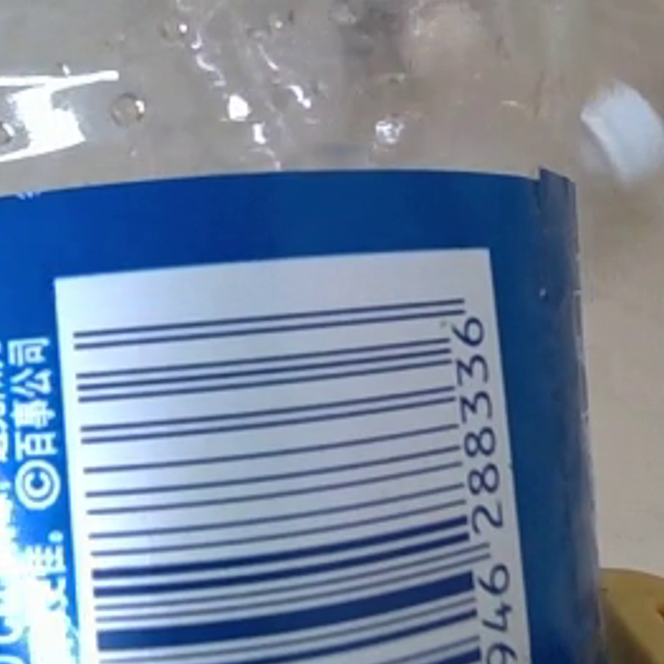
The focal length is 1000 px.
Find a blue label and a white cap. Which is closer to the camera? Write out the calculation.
Blue label: at (205, 470), depth ≈ 4.9 cm
White cap: at (627, 147), depth ≈ 32.3 cm
Compare the depths: 4.9 < 32.3
Closer to the camera: blue label
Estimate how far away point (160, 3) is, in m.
0.07
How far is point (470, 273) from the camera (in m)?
0.06
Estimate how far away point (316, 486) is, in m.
0.05
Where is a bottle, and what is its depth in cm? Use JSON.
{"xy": [268, 533], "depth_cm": 4.9}
